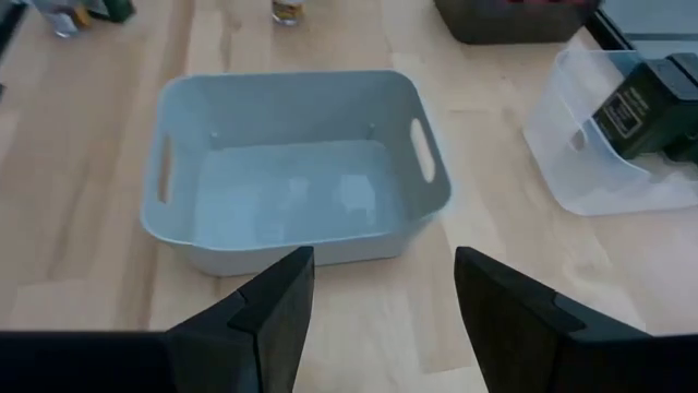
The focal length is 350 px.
Question: how far apart the point at [520, 247] and the bin near [295, 164]
I need it in mm. Answer in a sentence.
Answer: A straight line from the point at [520, 247] to the bin near [295, 164] would be 214 mm long.

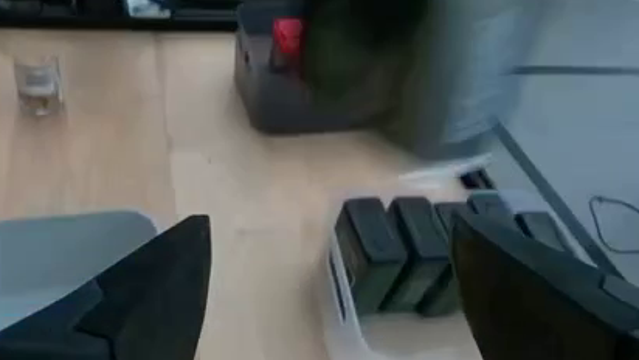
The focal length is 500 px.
Question: how far apart the point at [76, 70] and the point at [627, 72]
I need it in mm. Answer in a sentence.
Answer: A straight line from the point at [76, 70] to the point at [627, 72] would be 2974 mm long.

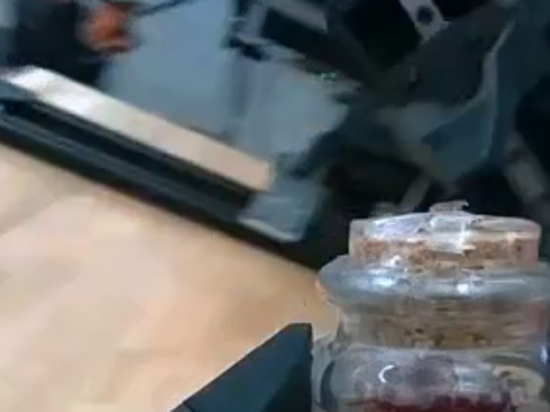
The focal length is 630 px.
Question: how far apart the point at [103, 244] and the point at [494, 383]
I need it in mm. Answer in a sentence.
Answer: A straight line from the point at [103, 244] to the point at [494, 383] would be 481 mm long.

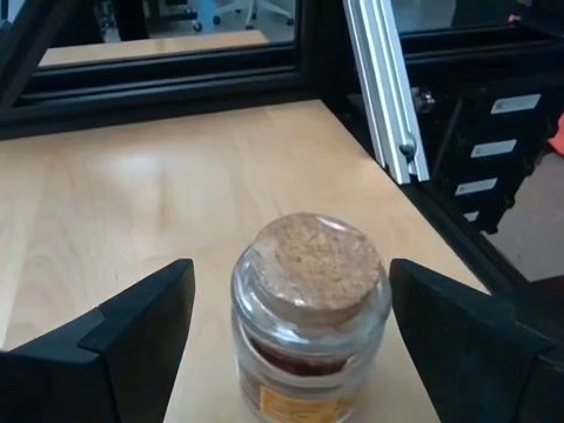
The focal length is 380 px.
Question: how far apart the point at [9, 122] and the cork-topped jar near [310, 308]
I need it in mm. Answer in a sentence.
Answer: A straight line from the point at [9, 122] to the cork-topped jar near [310, 308] would be 245 mm long.

